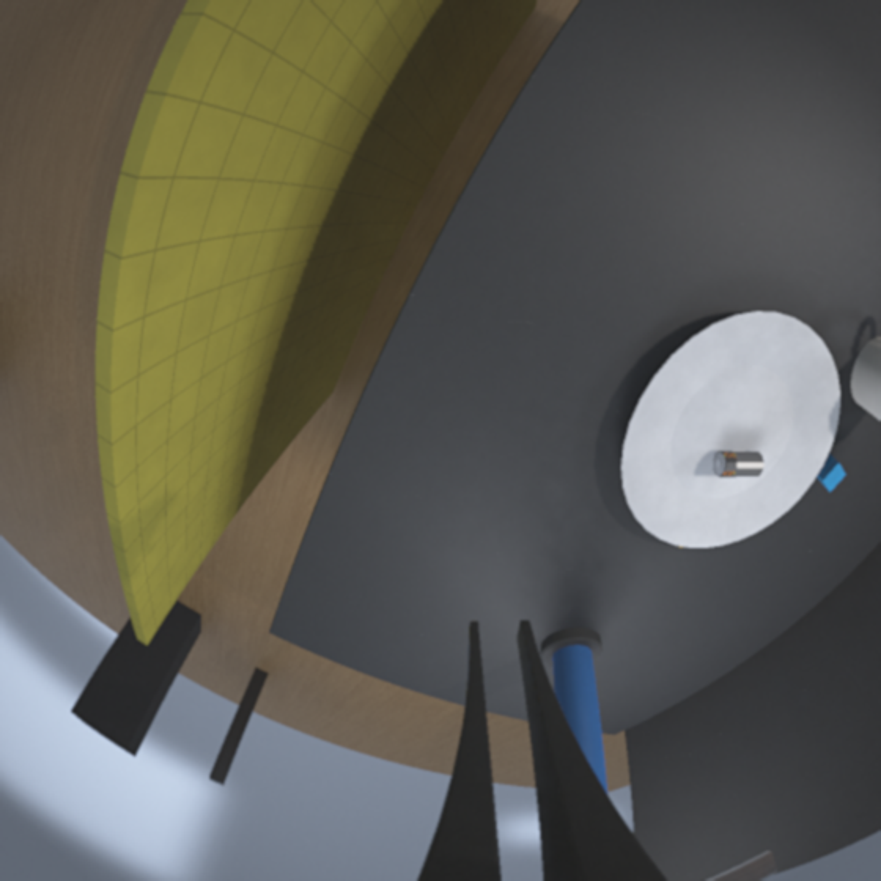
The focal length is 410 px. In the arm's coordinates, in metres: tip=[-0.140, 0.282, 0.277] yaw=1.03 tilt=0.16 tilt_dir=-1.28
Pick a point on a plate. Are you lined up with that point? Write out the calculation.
Plate: at (730, 408)
Going straight down, the gripper lands at: (497, 344)
Gap right in the image: about 0.230 m
Gap up in the image: about -0.033 m
Image right, in the arm's axes = (cos(yaw), sin(yaw)) = (cos(1.03), sin(1.03)) = (0.515, 0.857)
Image up, in the arm's axes = (-sin(yaw), cos(yaw)) = (-0.857, 0.515)
Move = gap right * image right + gap up * image up = 0.230 * (0.515, 0.857) + (-0.033) * (-0.857, 0.515) = (0.147, 0.180) m
New position = tip + move = (-0.140, 0.282) + (0.147, 0.180) = (0.007, 0.462) m
Distance to move = sqrt(0.147^2 + 0.180^2) = 0.232 m
Lined up (within 0.02 m)? 0.232 >= 0.02, so no
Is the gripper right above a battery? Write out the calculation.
Battery: at (738, 463)
Going straight down, the gripper lands at: (497, 344)
Gap right in the image: about 0.246 m
Gap up in the image: about -0.079 m
Image right, in the arm's axes = (cos(yaw), sin(yaw)) = (cos(1.03), sin(1.03)) = (0.515, 0.857)
Image up, in the arm's axes = (-sin(yaw), cos(yaw)) = (-0.857, 0.515)
Move = gap right * image right + gap up * image up = 0.246 * (0.515, 0.857) + (-0.079) * (-0.857, 0.515) = (0.194, 0.170) m
New position = tip + move = (-0.140, 0.282) + (0.194, 0.170) = (0.054, 0.452) m
Distance to move = sqrt(0.194^2 + 0.170^2) = 0.258 m
Lined up (within 0.02 m)? 0.258 >= 0.02, so no
